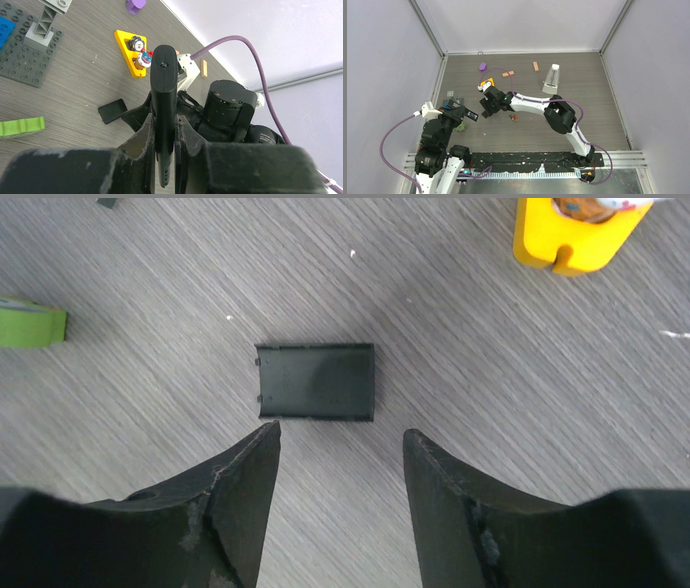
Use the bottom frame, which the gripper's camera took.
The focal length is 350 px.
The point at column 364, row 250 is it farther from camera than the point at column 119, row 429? no
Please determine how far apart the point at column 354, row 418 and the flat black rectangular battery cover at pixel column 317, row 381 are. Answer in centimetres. about 2.7 centimetres
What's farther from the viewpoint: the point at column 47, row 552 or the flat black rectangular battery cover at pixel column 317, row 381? the flat black rectangular battery cover at pixel column 317, row 381
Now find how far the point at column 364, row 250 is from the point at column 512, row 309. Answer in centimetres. about 7.7 centimetres
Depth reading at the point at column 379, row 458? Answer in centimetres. about 18.7 centimetres
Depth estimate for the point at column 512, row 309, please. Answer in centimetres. about 16.6 centimetres
